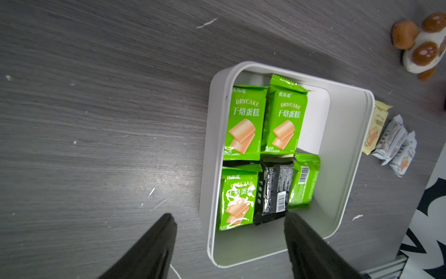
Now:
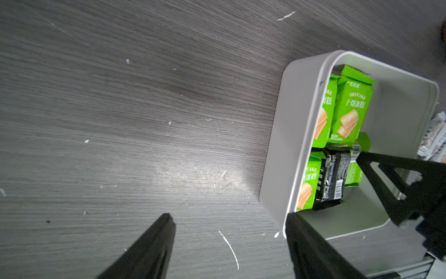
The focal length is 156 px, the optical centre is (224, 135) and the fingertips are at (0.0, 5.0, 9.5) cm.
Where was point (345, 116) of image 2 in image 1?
[279, 127]
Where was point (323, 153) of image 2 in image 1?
[261, 166]
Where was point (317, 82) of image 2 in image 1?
[223, 96]
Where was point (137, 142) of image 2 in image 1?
[35, 165]
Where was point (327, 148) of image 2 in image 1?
[263, 161]
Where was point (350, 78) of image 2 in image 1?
[280, 88]
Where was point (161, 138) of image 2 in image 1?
[66, 159]
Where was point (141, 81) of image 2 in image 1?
[29, 99]
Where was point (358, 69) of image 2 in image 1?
[289, 77]
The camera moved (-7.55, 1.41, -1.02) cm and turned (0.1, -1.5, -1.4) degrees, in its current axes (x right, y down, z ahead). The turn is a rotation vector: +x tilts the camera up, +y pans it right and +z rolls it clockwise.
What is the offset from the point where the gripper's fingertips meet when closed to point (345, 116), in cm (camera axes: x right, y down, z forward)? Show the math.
In image 1: (279, 127)
Lens distortion: small
Corrected for the turn = (279, 127) rotated by (-0.1, 1.5, 1.4) degrees = (284, 129)
Parallax in x = 284 - 345 = -61 px
Pixels from centre = 284 - 224 = 60 px
Depth = (focal length · move right - pixels from centre · move ahead) / parallax = (156 · (-7.55) - 60 · (-1.02)) / (-61) = (-1177.8 - (-61.2)) / (-61) = -1116.6 / (-61) = 18.3 cm
Right of the camera = (x - centre x) · depth / focal length = (345 - 224) · 18.3 / 156 = 14.2 cm
Down from the camera = (y - centre y) · depth / focal length = (116 - 135) · 18.3 / 156 = -2.2 cm
Offset = (right, down, depth) - fingertips = (14.2, -2.2, 18.3) - (0.0, 5.0, 9.5) = (14.2, -7.2, 8.8) cm
Between the fingers? no
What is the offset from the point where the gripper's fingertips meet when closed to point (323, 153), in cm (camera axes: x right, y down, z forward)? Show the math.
In image 1: (261, 166)
Lens distortion: small
Corrected for the turn = (261, 166) rotated by (-0.1, 1.5, 1.4) degrees = (265, 167)
Parallax in x = 265 - 323 = -58 px
Pixels from centre = 265 - 224 = 41 px
Depth = (focal length · move right - pixels from centre · move ahead) / parallax = (156 · (-7.55) - 41 · (-1.02)) / (-58) = (-1177.8 - (-41.82)) / (-58) = -1135.98 / (-58) = 19.6 cm
Right of the camera ≈ 12.4 cm
Down from the camera ≈ 2.0 cm
Offset = (right, down, depth) - fingertips = (12.4, 2.0, 19.6) - (0.0, 5.0, 9.5) = (12.4, -3.0, 10.1) cm
Between the fingers? no
